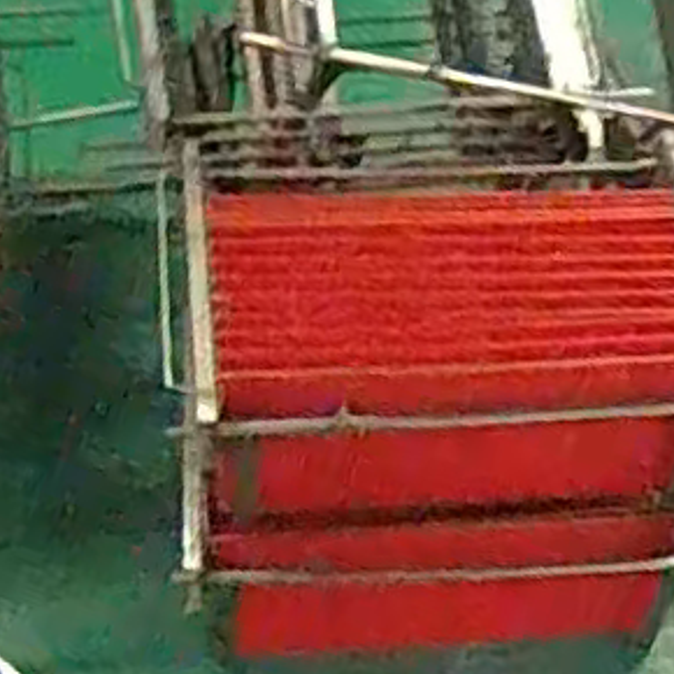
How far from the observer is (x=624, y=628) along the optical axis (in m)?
1.630

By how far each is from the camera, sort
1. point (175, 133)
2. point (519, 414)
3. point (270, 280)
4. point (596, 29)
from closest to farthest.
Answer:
point (519, 414) < point (270, 280) < point (175, 133) < point (596, 29)

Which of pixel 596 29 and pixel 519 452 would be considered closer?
pixel 519 452

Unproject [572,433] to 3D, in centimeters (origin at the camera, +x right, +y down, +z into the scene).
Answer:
(26.3, 10.8, 156.5)

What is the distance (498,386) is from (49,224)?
2.083 ft

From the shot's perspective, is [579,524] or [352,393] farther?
[579,524]

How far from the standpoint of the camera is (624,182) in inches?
65.52

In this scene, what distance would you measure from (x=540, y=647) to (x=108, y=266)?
700 millimetres

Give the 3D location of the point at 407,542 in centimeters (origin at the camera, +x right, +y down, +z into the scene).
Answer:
(8.3, 24.0, 163.5)

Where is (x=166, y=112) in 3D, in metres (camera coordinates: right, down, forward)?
(-0.209, -0.274, 1.740)

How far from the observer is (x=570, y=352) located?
1.466 m

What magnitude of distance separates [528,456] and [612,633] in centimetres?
25.5

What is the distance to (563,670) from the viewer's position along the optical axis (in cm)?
165.9

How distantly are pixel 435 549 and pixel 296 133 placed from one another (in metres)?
0.528

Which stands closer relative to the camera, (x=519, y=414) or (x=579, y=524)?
(x=519, y=414)

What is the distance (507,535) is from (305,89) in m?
0.581

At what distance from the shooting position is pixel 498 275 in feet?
5.058

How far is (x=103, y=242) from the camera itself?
5.705ft

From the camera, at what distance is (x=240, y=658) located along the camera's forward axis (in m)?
1.636

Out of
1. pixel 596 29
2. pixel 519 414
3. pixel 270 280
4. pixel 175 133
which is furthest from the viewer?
pixel 596 29

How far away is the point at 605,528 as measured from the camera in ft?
5.187

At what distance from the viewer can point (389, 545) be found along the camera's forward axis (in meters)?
1.638

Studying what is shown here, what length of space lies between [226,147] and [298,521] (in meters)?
0.465
